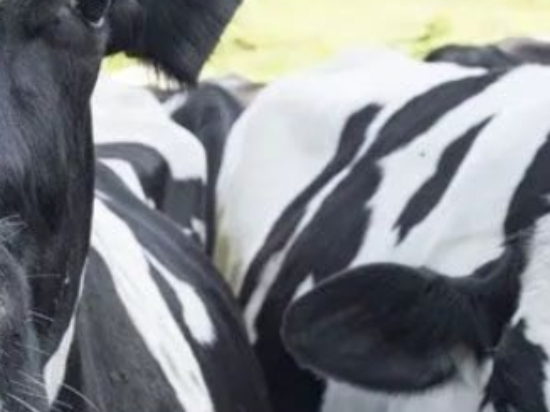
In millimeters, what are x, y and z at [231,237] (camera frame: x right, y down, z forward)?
(-151, 110, 6690)

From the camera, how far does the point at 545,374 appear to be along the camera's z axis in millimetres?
3478

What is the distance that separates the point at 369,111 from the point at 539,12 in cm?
2307

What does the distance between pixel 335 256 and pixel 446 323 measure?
64.5 inches

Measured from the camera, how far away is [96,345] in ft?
10.8

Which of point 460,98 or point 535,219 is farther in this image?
point 460,98

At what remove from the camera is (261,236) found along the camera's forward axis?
6372mm

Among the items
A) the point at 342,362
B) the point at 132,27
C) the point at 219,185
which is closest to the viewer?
the point at 132,27

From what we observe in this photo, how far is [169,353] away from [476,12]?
2552 centimetres

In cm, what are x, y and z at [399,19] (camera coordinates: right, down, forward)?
(179, -269, 2792)

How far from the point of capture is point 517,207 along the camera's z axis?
13.4 ft

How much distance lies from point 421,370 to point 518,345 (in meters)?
0.23

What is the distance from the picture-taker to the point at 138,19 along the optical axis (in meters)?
2.97

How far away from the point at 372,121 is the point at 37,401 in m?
4.07

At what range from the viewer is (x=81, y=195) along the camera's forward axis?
280 centimetres

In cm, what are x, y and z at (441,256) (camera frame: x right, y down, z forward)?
(38, 12, 445)

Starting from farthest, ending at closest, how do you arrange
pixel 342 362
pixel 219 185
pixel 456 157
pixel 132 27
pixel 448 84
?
pixel 219 185
pixel 448 84
pixel 456 157
pixel 342 362
pixel 132 27

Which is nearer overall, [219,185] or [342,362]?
[342,362]

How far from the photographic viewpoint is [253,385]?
15.9 ft

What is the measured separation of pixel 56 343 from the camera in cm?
280

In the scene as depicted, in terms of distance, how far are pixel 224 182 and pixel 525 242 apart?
3.34 metres

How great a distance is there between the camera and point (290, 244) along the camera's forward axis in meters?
5.84

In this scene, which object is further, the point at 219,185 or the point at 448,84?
the point at 219,185
